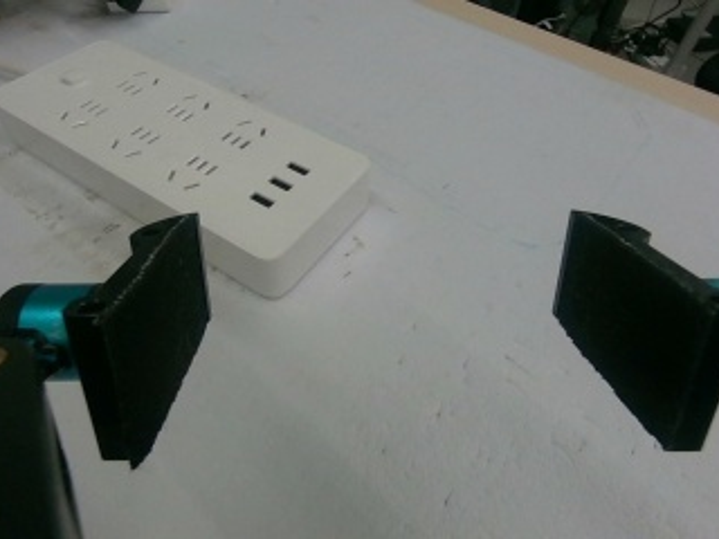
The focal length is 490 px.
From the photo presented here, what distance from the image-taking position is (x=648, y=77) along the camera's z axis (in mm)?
398

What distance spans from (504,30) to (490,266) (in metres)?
0.27

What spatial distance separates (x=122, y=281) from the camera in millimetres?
79

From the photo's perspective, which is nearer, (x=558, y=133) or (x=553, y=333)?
(x=553, y=333)

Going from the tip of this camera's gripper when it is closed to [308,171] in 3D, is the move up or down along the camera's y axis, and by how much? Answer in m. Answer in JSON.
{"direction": "up", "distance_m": 0.055}

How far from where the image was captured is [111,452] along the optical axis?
7.5 cm

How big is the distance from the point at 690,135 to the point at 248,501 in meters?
0.35

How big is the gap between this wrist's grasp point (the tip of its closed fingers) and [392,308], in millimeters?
121

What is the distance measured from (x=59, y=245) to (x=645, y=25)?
84.52 inches

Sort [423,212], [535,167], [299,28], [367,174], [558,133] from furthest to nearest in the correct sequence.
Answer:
[299,28], [558,133], [535,167], [423,212], [367,174]

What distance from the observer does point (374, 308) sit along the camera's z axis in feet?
0.76

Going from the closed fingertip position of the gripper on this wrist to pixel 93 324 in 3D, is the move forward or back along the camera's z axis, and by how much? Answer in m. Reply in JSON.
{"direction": "back", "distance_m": 0.044}

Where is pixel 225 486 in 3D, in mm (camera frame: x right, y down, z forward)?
(-50, 80, 179)

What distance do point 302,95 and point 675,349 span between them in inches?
12.08

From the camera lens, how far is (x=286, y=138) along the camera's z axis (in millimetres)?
261

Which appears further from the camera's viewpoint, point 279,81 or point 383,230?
point 279,81

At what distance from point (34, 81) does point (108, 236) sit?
0.387ft

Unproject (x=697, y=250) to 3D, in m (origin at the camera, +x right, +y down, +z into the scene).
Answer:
(0.183, -0.010, 0.269)

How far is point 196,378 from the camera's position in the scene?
0.20 meters

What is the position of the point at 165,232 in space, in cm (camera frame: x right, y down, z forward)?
(-3.8, -0.7, 9.5)

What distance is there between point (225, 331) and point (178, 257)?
0.423 feet

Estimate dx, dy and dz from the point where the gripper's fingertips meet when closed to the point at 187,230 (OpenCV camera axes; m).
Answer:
(-0.042, -0.015, -0.010)

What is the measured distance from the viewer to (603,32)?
1.55 m

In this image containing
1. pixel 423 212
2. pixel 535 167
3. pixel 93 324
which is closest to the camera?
pixel 93 324

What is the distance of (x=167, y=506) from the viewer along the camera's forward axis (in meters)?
0.17

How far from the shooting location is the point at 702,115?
14.25 inches

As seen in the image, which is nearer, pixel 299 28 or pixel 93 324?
pixel 93 324
